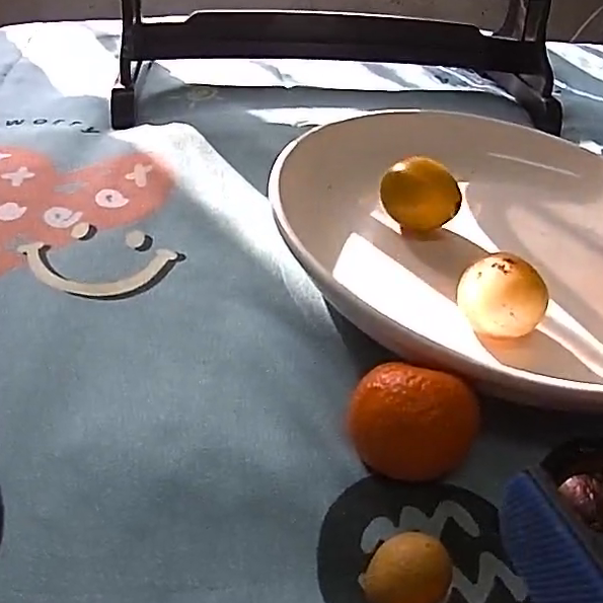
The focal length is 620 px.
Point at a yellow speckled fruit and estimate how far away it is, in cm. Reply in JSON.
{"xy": [421, 193], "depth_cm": 29.5}
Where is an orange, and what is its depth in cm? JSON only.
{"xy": [415, 422], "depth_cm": 19.2}
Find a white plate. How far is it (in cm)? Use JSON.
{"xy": [539, 198], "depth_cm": 36.2}
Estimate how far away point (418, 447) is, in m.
0.193
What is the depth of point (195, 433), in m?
0.223
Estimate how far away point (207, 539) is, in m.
0.191
